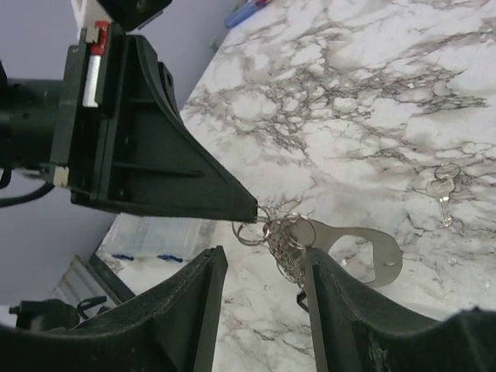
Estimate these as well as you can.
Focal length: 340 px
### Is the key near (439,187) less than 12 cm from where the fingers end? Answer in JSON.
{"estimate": false}

